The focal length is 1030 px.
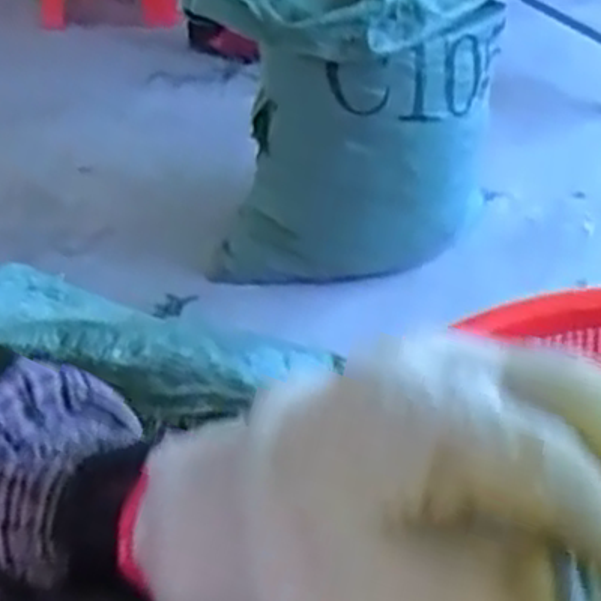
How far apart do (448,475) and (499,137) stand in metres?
1.786

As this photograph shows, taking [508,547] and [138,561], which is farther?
[138,561]

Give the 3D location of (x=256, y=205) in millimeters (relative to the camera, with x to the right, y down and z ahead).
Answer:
(-71, -155, 1670)

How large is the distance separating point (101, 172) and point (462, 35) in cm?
88.3

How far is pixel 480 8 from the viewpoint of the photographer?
1445 millimetres

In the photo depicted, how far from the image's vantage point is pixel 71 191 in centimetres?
205.5

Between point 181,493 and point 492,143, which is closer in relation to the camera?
point 181,493

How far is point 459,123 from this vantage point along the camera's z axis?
1.494 metres

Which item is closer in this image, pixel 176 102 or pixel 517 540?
pixel 517 540

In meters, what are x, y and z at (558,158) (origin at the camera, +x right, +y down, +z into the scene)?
(0.488, -0.269, 1.917)

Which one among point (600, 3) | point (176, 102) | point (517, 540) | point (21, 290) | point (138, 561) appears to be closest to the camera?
point (517, 540)

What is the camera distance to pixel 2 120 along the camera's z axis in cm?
234.0

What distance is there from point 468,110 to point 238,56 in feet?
2.954

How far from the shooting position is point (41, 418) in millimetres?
360

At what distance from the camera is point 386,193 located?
1541 millimetres

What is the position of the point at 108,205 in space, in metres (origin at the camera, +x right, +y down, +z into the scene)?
(-0.369, -0.185, 2.010)

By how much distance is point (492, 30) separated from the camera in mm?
1453

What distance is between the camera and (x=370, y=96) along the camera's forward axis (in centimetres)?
141.6

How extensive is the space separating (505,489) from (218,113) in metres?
1.967

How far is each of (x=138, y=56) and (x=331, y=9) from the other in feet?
3.505

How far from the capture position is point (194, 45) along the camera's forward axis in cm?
229.7

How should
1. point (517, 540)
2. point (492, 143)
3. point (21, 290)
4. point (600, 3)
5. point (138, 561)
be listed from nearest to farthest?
point (517, 540) < point (138, 561) < point (21, 290) < point (492, 143) < point (600, 3)

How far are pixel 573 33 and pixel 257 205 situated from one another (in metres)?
0.885
